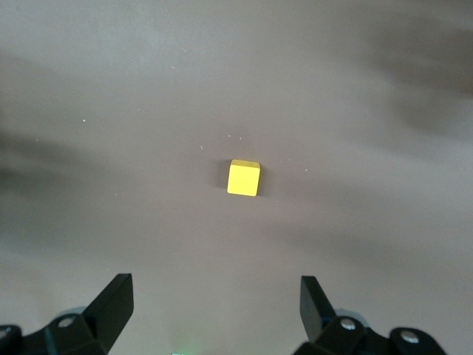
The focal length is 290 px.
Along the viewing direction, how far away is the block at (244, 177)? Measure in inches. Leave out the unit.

18.7

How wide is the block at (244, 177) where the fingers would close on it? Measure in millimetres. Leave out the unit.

48

